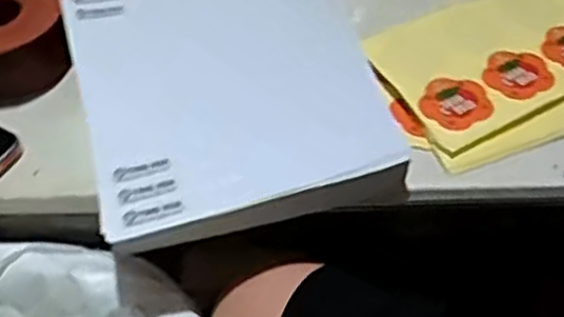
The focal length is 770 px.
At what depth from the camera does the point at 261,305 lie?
0.528 m

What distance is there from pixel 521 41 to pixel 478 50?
1.47 inches

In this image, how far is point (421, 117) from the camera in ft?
1.879

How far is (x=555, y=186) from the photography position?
0.536 m

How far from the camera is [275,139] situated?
59.4 centimetres

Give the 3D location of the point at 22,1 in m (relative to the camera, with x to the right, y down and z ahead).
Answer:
(-0.205, -0.126, 0.627)

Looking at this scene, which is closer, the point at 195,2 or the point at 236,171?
the point at 236,171

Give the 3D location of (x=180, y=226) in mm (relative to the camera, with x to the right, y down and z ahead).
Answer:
(-63, 42, 494)

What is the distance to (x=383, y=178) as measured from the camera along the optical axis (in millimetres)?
514

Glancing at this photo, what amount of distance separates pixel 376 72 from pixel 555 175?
15.8cm

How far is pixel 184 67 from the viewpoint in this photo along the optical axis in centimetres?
62.1

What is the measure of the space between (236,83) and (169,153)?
7.6 centimetres

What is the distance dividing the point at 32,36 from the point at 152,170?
6.61 inches

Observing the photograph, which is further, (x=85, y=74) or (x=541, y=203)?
(x=85, y=74)

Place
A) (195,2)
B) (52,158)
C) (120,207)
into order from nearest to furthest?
(120,207) < (52,158) < (195,2)

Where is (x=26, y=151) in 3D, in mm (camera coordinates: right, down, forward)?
(-186, -6, 585)

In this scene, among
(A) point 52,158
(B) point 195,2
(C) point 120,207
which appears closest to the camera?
(C) point 120,207

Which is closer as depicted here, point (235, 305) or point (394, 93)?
point (235, 305)

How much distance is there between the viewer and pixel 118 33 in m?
0.623

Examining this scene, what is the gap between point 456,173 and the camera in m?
0.543

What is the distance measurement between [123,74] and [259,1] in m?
0.125

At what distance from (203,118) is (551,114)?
0.266 m

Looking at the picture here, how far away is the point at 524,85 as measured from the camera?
0.582 m
